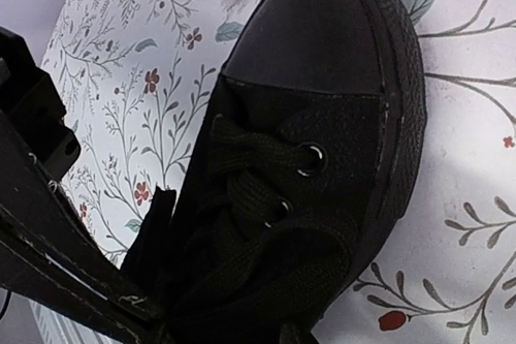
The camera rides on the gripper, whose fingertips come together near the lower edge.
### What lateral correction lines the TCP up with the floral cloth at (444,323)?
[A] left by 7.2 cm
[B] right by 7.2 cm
[B] right by 7.2 cm

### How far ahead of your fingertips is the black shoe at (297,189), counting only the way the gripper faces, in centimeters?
1.7 cm.

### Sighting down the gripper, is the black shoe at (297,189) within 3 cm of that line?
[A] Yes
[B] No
[B] No

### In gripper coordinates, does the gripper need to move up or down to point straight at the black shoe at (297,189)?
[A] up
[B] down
[A] up

